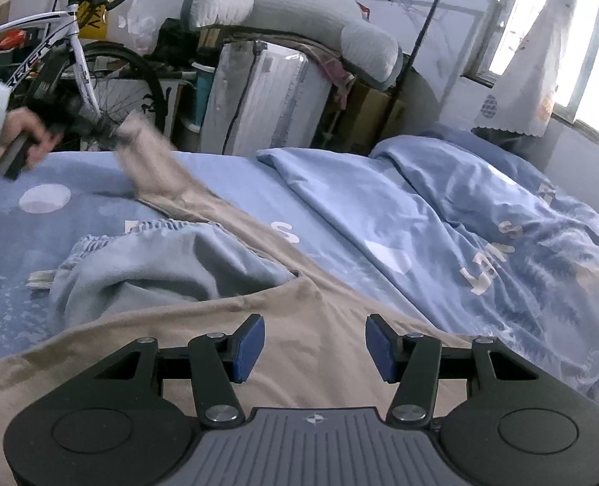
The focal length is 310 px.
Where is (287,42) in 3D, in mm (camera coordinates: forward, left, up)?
(918, 48, 675)

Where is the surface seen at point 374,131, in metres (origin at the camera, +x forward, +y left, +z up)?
(1.259, -0.310, 0.470)

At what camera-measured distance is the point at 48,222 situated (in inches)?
13.40

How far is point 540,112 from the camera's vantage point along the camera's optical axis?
79.4 cm

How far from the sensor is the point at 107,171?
492 mm

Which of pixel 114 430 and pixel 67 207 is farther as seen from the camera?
pixel 67 207

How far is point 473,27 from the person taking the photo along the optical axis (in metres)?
1.000

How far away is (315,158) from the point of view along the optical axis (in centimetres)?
77.3

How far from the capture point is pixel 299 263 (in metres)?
0.447

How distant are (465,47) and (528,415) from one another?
1.502m

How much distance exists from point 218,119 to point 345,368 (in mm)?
1050

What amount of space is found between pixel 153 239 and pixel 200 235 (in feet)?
0.145

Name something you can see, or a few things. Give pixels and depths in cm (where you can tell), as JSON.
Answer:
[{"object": "tan garment", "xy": [246, 230]}, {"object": "bed", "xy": [238, 170], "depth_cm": 66.9}]

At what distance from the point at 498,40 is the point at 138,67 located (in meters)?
1.539

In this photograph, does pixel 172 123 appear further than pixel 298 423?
Yes

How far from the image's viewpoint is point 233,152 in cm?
103.4

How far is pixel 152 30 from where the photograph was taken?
4.010 ft

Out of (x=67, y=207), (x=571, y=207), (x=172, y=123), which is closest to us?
(x=67, y=207)
